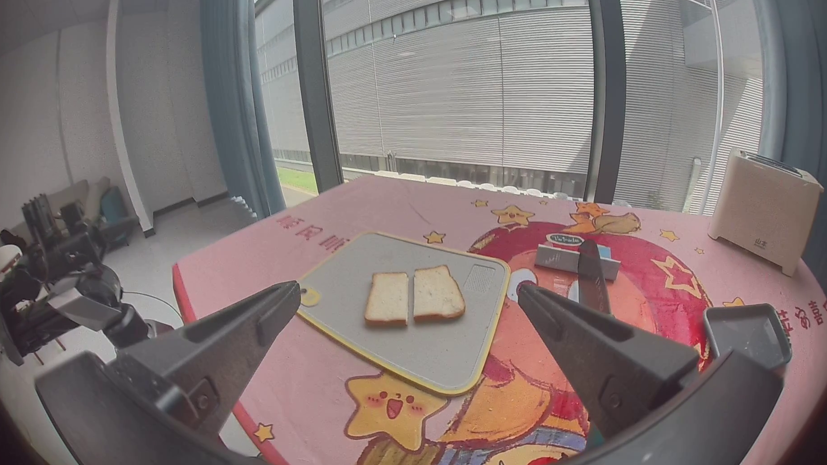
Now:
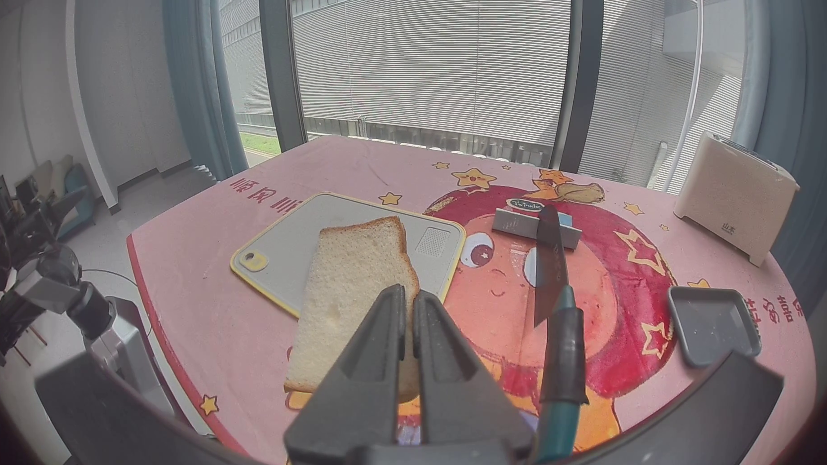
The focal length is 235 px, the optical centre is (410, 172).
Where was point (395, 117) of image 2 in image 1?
[425, 152]
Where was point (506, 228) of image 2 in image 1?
[548, 263]
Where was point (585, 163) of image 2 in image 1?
[621, 189]
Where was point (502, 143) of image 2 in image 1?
[533, 173]
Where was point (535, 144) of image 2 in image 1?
[567, 173]
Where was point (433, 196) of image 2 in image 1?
[475, 233]
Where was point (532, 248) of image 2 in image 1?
[574, 281]
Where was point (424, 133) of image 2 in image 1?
[454, 167]
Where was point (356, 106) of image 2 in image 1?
[386, 142]
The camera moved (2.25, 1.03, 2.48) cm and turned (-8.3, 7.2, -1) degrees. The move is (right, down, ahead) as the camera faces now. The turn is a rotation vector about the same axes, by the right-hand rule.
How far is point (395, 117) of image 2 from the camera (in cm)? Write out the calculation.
Same point in image 1: (425, 152)
Lens distortion: small
Corrected for the turn = (425, 152) rotated by (8.3, -7.2, 1) degrees = (396, 117)
Disparity in x = 396 − 395 = 1 px, too small to triangulate
Depth by eye ≈ 106.5 cm
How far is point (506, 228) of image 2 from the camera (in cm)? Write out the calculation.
Same point in image 1: (548, 263)
Lens distortion: too large to triangulate
Depth by eye ≈ 29.5 cm
